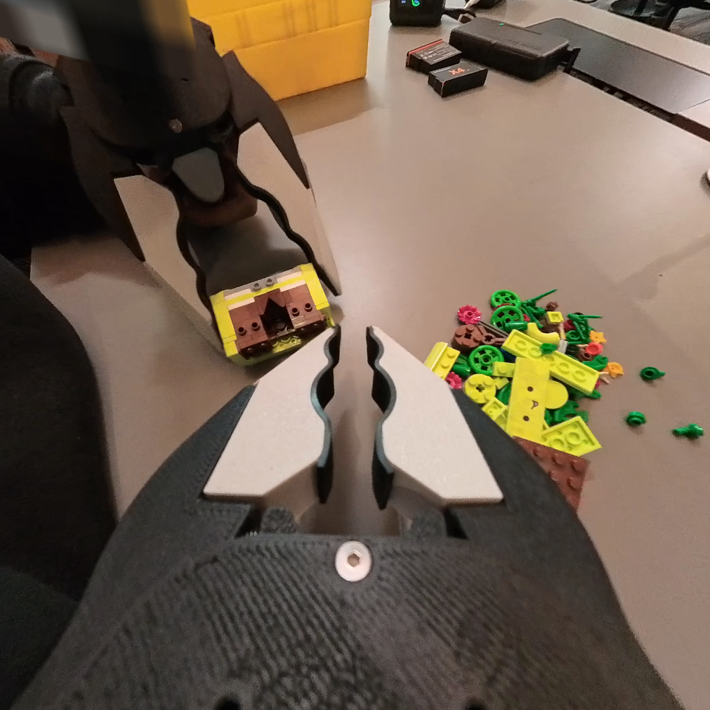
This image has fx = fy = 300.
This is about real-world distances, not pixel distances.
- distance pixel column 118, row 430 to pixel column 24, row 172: 8.3 inches
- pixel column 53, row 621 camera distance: 4.4 inches
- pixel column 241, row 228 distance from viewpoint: 10.0 inches
